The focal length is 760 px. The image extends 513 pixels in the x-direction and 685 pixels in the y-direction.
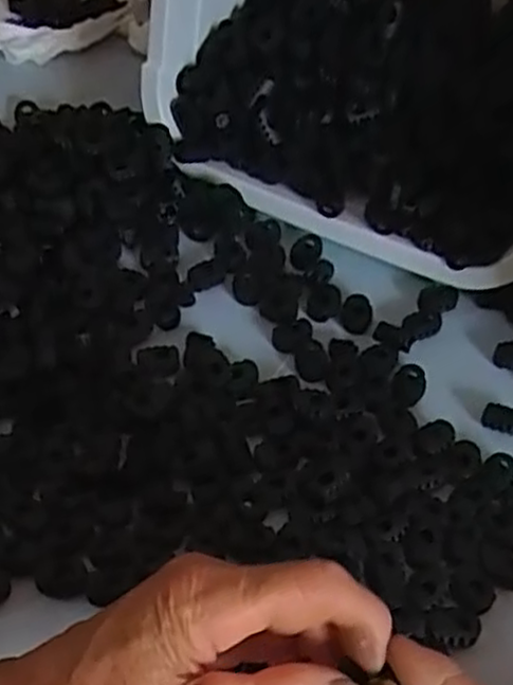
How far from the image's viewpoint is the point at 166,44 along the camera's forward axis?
1.476 ft

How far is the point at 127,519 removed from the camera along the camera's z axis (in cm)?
33.7

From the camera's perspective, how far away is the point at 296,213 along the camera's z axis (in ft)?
1.520

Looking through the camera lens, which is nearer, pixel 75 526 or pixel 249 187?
pixel 75 526

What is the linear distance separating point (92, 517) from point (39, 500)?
0.025 m

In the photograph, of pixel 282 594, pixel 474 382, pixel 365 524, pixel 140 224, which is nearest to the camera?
pixel 282 594

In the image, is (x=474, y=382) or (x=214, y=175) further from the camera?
(x=214, y=175)

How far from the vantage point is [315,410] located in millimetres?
372

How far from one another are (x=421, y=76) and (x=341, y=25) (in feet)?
0.181

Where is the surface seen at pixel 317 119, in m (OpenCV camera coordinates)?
(0.036, -0.127, 0.470)

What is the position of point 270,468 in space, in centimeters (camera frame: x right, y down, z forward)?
(0.7, 6.0, 35.6)

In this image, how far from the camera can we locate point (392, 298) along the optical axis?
43.6 cm

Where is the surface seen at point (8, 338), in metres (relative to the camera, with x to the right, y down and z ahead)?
(-0.123, 0.000, 0.388)

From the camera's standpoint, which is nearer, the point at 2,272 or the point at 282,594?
the point at 282,594

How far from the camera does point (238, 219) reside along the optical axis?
1.513 feet

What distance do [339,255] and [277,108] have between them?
0.091 m

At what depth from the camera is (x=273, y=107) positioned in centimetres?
46.3

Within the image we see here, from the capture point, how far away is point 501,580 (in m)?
0.321

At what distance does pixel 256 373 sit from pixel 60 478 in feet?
0.365

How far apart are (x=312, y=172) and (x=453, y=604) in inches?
10.16

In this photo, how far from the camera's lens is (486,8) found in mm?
459

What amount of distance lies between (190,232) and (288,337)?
96 millimetres

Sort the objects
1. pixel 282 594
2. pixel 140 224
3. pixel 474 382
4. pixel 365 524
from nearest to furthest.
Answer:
pixel 282 594, pixel 365 524, pixel 474 382, pixel 140 224
